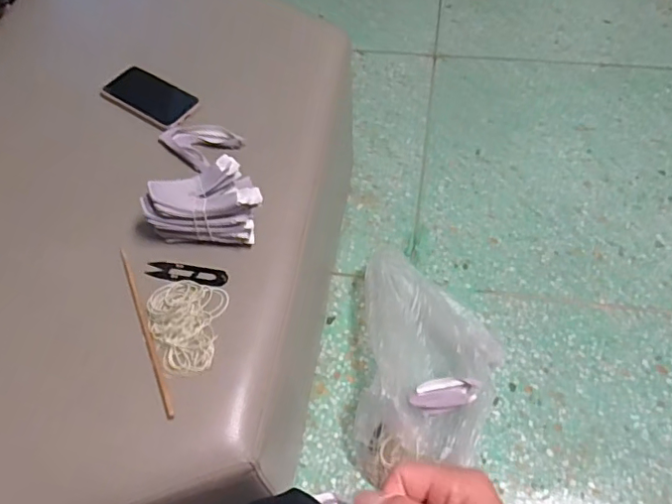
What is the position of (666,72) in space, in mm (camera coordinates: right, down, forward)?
(851, -461, 1421)

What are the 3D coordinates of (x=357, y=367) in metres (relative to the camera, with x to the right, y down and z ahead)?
(0.039, 0.207, 0.990)

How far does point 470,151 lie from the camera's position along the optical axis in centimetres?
127.5

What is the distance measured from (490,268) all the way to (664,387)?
0.361 meters

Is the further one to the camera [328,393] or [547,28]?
[547,28]

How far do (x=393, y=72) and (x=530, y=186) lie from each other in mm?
492

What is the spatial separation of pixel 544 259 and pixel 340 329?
43.6 cm

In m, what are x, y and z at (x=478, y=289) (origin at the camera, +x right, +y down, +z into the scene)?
(0.280, 0.073, 1.080)

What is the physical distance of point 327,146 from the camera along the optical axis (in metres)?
0.827

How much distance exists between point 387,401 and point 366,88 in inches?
33.89

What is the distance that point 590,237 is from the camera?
1.134 metres

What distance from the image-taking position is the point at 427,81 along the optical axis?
1426 millimetres

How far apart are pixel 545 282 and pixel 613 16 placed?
3.114ft

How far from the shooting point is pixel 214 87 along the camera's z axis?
2.957ft

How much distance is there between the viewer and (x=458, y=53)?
1.488m

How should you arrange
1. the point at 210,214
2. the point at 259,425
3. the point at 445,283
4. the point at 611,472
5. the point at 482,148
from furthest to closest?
the point at 482,148 > the point at 445,283 > the point at 611,472 > the point at 210,214 > the point at 259,425

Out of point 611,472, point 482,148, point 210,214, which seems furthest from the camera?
point 482,148

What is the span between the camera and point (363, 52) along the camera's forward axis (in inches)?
59.35

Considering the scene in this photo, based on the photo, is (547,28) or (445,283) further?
(547,28)

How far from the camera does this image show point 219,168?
2.197ft

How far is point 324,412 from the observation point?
94.4cm

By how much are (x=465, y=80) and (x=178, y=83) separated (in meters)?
0.809

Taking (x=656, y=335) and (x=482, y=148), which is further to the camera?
(x=482, y=148)
